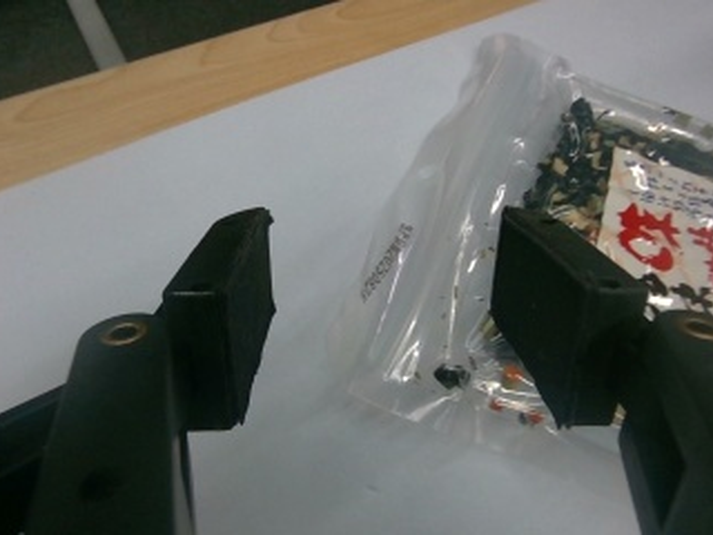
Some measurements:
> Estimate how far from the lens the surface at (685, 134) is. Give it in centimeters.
21.1 cm
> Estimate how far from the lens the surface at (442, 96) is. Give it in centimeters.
23.0 cm
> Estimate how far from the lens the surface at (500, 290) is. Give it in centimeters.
11.0 cm
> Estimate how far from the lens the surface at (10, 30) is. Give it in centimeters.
123.7 cm
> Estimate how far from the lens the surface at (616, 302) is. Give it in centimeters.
7.8 cm
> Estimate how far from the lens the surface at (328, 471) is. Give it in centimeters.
14.1 cm
